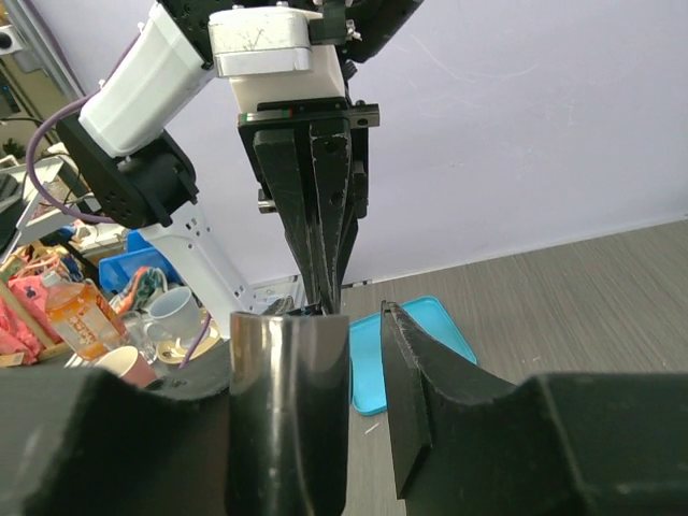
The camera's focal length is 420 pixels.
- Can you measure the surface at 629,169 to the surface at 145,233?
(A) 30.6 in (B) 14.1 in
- A
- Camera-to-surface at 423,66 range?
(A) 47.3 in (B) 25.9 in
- B
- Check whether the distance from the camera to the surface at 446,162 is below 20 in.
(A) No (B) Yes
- A
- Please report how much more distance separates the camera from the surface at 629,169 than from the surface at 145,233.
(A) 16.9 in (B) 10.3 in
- B
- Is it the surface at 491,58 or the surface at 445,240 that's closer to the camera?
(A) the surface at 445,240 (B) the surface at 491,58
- B
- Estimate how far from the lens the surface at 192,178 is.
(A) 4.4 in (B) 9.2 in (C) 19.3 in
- C
